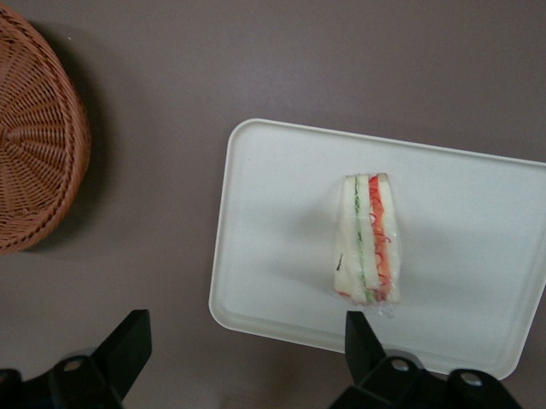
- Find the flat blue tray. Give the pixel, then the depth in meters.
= Flat blue tray not found
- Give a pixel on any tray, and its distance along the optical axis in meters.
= [273, 239], 0.41 meters
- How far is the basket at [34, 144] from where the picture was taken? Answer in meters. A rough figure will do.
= 0.41
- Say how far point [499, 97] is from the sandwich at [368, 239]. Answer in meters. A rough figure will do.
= 0.21
